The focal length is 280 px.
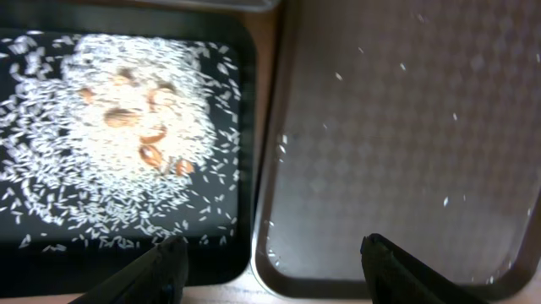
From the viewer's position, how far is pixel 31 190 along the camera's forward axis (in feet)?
0.669

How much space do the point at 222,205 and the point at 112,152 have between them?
93 mm

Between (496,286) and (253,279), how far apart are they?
26.0 cm

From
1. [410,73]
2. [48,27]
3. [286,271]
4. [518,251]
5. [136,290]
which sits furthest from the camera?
[518,251]

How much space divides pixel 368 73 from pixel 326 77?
0.036m

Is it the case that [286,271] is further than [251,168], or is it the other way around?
[286,271]

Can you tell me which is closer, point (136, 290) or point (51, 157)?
point (136, 290)

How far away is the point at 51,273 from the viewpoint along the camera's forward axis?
203mm

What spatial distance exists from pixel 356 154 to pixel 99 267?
22.8 centimetres

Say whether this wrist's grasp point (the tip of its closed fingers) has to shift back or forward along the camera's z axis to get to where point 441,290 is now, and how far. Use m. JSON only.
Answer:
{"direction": "back", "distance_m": 0.038}

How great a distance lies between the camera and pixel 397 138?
0.241 metres

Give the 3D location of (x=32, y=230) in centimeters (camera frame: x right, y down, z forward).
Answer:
(-18.6, 6.1, 21.0)

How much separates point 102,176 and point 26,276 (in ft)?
0.286

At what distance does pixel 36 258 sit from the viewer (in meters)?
0.213

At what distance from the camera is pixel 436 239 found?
26.9cm

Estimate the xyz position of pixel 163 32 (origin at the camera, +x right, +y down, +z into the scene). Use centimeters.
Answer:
(-7.8, -8.6, 19.5)

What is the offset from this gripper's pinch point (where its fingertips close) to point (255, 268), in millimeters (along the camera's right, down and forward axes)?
(-14, 68, 146)

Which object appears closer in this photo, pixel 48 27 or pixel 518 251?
pixel 48 27

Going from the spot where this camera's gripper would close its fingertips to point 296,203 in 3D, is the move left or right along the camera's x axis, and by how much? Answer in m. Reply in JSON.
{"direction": "right", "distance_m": 0.021}

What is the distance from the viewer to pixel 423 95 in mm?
236

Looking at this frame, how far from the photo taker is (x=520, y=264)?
0.942ft

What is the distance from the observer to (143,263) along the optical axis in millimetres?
71

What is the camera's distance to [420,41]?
0.741 feet

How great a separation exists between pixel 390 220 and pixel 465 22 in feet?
0.601

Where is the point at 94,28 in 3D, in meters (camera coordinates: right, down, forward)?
(-0.124, -0.086, 0.188)

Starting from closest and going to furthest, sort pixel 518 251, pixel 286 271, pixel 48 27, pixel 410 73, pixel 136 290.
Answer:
pixel 136 290
pixel 48 27
pixel 410 73
pixel 286 271
pixel 518 251

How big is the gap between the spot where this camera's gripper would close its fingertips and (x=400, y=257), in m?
0.042
